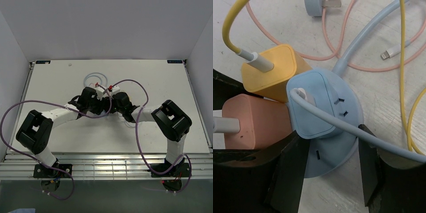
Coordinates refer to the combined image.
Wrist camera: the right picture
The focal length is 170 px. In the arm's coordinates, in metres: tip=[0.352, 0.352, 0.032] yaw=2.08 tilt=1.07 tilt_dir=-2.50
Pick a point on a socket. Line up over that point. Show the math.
Socket: pixel (337, 153)
Going straight down, the gripper lands at: (334, 128)
Gap right in the image ≈ 0.006 m
Gap up in the image ≈ -0.020 m
Image right, in the arm's axes = (cos(yaw), sin(yaw)) = (cos(2.08), sin(2.08)) = (-0.487, 0.873)
Image up, in the arm's axes = (-sin(yaw), cos(yaw)) = (-0.873, -0.487)
Move = gap right · image right + gap up · image up = 0.006 · (-0.487, 0.873) + (-0.020) · (-0.873, -0.487) = (0.015, 0.015) m
Target = tip + move = (0.352, 0.352) + (0.015, 0.015) = (0.367, 0.367) m
Distance to move = √(0.015² + 0.015²) = 0.021 m
Lined up before the move (within 0.02 m)? 0.021 ≥ 0.02, so no
